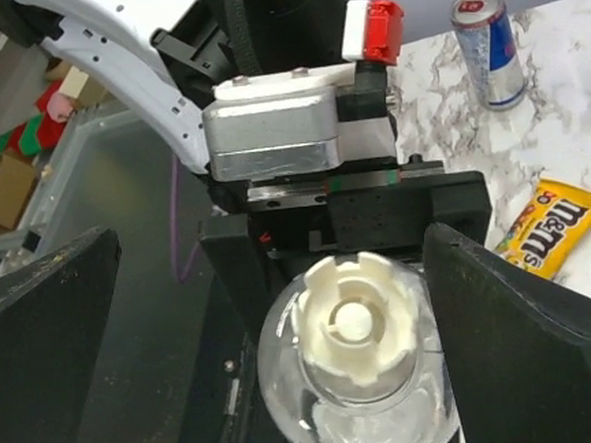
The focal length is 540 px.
Is the pale whitish cap at [356, 312] situated to the left of the gripper?
Options: No | Yes
No

With a reach of 3 cm from the fingertips, would the gripper be unable to touch the bottle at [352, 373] without moving the arm?
Options: Yes | No
Yes

camera fixed. does the yellow candy bag at [558, 213] move left or right to get centred horizontally?
Options: left | right
left

